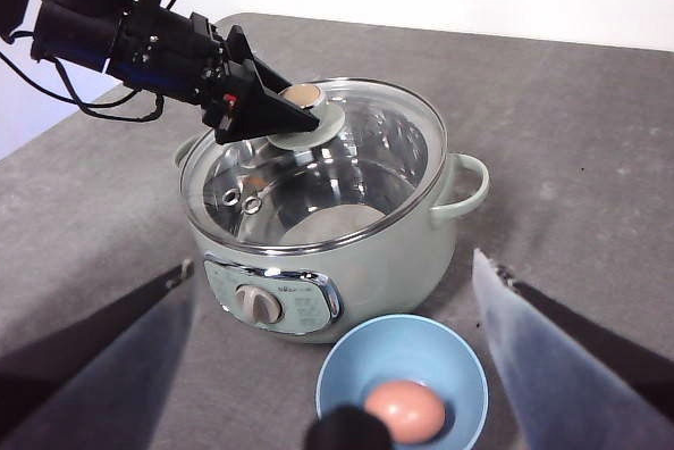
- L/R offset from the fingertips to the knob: Left: 62 millimeters
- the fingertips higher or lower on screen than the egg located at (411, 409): Higher
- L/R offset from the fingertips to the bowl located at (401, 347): Right: 49 millimeters
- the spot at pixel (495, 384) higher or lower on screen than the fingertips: Lower
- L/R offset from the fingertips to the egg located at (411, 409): Right: 51 millimeters
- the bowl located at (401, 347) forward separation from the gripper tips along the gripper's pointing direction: 219 millimeters
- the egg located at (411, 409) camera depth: 366 millimeters
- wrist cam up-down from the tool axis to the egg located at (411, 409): Down: 215 millimeters
